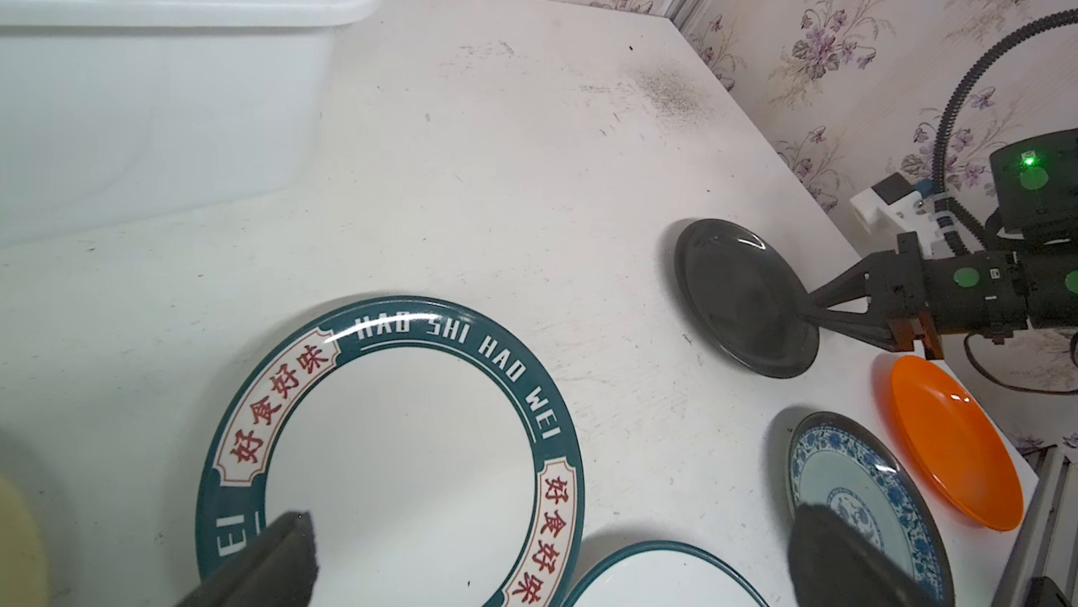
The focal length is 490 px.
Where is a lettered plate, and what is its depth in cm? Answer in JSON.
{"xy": [399, 423], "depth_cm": 26.0}
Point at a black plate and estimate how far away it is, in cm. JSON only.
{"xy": [745, 292], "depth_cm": 46.2}
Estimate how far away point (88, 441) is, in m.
0.205
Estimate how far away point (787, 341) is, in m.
0.440
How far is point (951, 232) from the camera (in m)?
0.391
